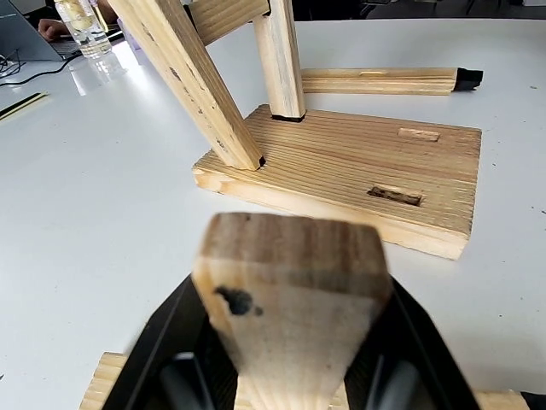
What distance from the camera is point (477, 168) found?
0.185 meters

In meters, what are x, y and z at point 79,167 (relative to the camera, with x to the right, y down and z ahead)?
(-0.212, -0.057, 0.273)

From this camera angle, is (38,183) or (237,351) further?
(38,183)

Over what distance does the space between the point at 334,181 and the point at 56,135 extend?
1.229 feet

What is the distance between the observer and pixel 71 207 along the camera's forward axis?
230 millimetres

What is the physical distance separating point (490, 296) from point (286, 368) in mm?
142

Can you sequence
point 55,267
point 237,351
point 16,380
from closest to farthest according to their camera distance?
point 237,351 → point 16,380 → point 55,267

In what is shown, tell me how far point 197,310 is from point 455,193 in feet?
0.588

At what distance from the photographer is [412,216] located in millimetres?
163

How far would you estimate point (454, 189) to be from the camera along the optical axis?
174 mm

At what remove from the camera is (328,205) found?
181 mm

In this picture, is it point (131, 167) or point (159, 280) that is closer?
point (159, 280)

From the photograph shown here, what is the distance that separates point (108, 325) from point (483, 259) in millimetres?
231

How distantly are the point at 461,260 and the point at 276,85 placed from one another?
0.209 m

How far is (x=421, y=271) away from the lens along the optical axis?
0.506 ft

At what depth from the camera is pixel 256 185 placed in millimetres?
203

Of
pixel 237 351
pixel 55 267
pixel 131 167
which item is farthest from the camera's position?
pixel 131 167

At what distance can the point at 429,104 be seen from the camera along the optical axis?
28.0 cm

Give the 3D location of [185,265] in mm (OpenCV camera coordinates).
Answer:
(-67, 30, 181)

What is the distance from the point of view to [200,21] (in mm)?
174

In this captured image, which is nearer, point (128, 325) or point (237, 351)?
point (237, 351)

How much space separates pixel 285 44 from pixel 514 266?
23.3cm

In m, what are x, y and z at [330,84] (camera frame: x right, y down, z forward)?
(0.062, -0.171, 0.323)
